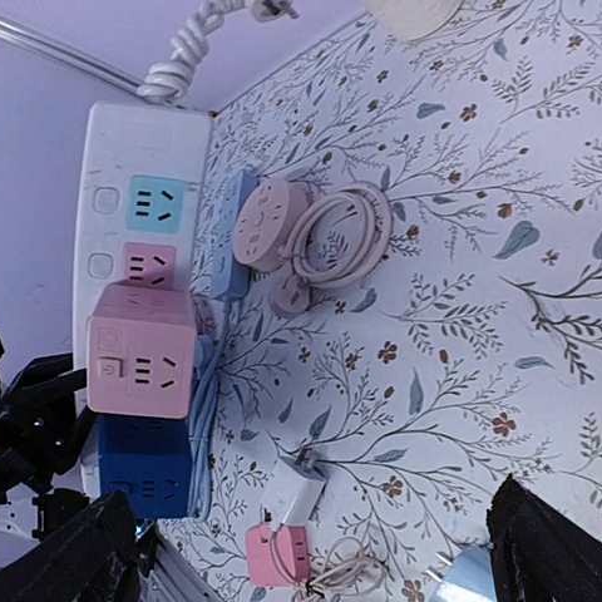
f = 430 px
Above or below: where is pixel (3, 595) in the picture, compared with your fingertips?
below
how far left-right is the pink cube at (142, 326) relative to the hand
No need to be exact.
left 85 millimeters
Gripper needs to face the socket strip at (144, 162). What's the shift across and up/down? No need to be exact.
left 97 millimeters / up 61 millimeters
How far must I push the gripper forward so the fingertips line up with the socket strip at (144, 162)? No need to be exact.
around 184 millimeters
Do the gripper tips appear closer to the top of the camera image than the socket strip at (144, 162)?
no
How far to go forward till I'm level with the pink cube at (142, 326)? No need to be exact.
around 121 millimeters
